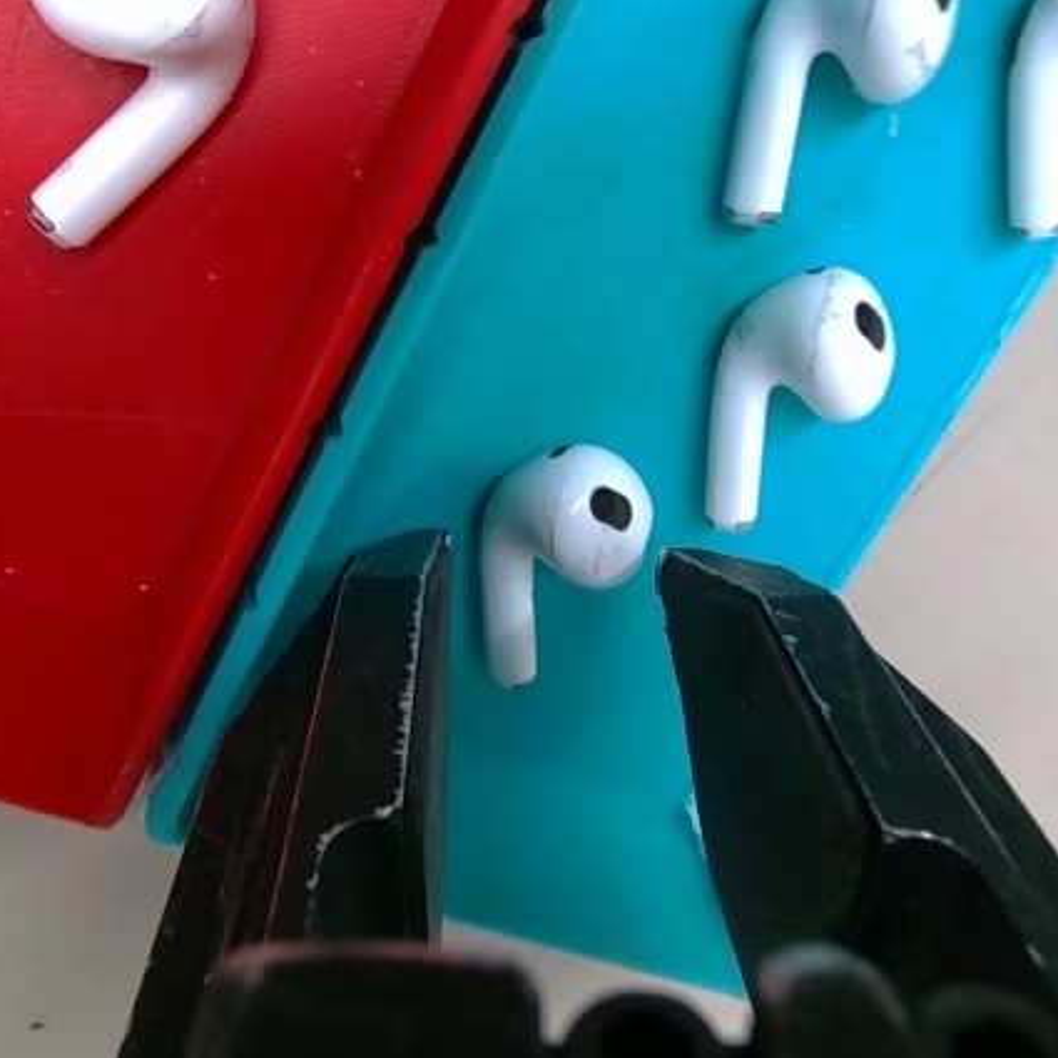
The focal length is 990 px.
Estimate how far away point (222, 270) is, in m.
0.096
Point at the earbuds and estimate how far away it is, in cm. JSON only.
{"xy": [546, 543], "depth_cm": 10.2}
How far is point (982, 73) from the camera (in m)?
0.108
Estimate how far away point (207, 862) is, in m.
0.061
